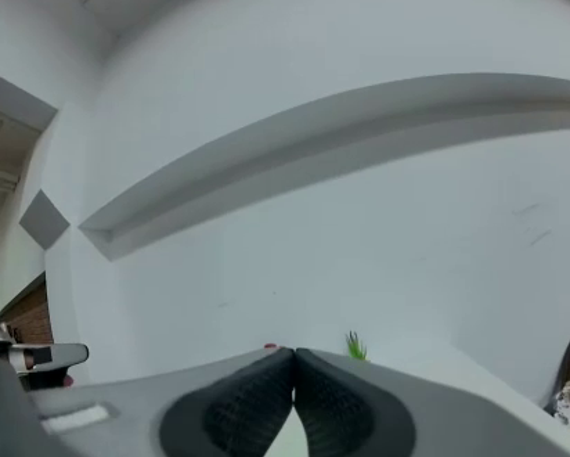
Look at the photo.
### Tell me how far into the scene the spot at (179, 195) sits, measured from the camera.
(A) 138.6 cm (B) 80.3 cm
B

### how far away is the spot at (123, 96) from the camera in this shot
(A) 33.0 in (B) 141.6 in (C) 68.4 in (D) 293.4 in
A

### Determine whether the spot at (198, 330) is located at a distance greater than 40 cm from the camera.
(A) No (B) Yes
B

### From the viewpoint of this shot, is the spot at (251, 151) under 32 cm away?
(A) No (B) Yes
A

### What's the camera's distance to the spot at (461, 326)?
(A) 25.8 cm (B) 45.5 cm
B

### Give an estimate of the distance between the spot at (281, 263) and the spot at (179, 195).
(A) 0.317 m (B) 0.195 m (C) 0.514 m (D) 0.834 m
C

